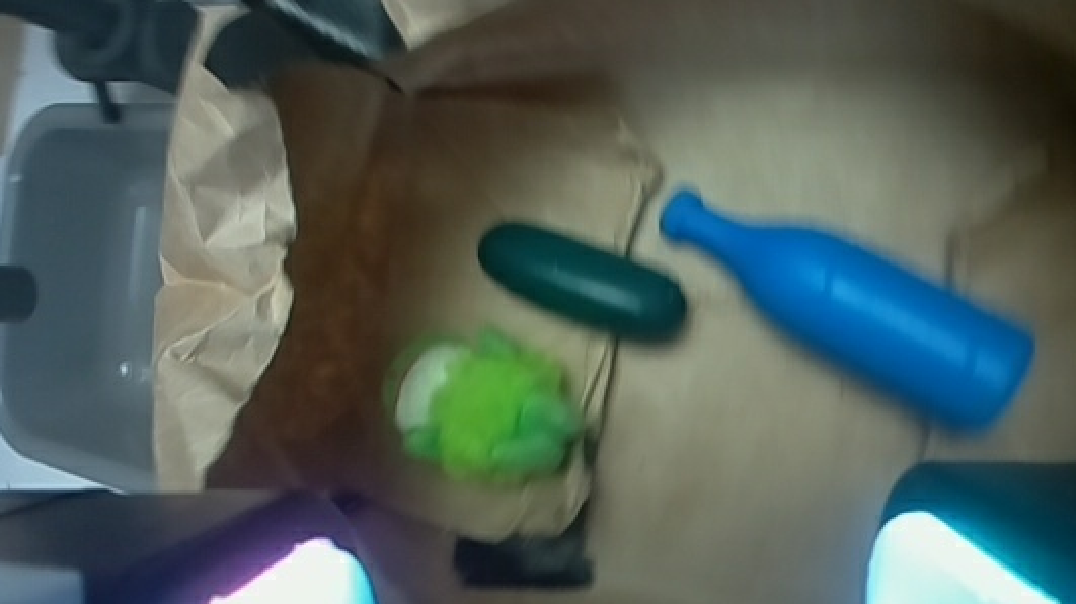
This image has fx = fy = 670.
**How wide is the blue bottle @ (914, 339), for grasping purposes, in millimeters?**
32mm

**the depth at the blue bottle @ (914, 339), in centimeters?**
Depth: 17.7cm.

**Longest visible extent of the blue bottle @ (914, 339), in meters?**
About 0.110m, I think.

